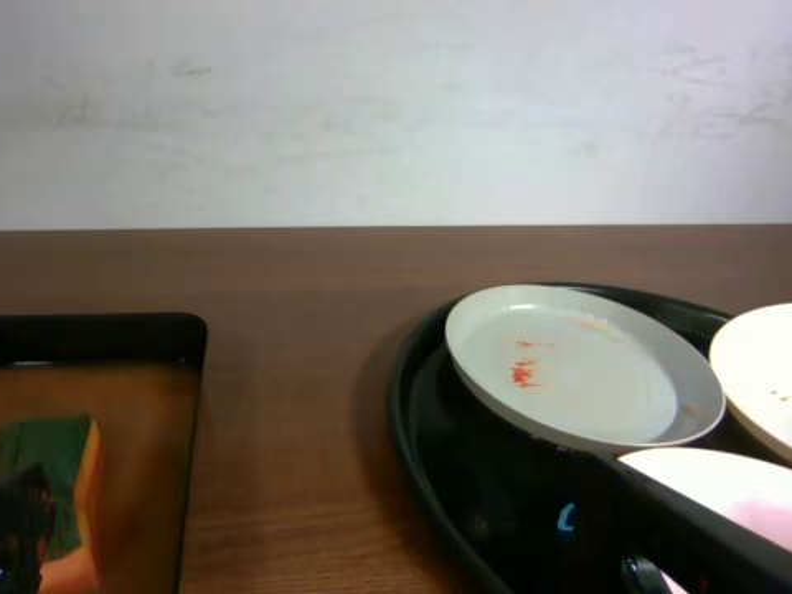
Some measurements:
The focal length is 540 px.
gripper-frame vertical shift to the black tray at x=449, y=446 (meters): down: 0.156
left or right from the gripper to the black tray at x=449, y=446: right
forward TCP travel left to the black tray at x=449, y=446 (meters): 0.187
